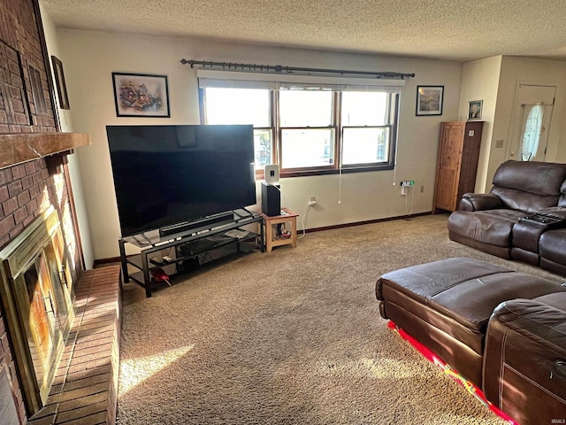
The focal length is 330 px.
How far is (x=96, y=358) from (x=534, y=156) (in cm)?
597

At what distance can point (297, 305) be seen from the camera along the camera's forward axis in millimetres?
2590

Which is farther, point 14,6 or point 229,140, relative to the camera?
point 229,140

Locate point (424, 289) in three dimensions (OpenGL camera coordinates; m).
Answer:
(0.84, -0.46, -1.95)

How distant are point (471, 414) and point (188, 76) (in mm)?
3563

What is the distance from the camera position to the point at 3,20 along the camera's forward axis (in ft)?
5.19

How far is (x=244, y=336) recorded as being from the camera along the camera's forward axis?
222 cm

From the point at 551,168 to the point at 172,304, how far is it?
4.26 m

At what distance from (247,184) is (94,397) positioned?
2438 mm

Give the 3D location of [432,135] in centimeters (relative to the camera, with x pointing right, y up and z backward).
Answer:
(222, 115, -488)

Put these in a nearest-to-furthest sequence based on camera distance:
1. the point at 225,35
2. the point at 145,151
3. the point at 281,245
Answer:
1. the point at 145,151
2. the point at 225,35
3. the point at 281,245

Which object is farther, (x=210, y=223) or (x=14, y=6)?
(x=210, y=223)

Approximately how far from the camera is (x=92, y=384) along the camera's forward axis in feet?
4.83

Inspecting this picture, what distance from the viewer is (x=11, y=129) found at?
1.49m

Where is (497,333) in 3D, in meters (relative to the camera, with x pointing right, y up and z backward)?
(0.93, -0.52, -1.42)

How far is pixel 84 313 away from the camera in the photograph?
2.03 meters

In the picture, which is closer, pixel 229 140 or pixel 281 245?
pixel 229 140

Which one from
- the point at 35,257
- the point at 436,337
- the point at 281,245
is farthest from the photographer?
the point at 281,245

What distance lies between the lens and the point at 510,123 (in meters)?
4.62

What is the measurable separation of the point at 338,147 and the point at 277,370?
310cm

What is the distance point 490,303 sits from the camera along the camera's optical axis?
1.72 m

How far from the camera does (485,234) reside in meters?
3.51

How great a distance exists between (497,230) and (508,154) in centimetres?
201
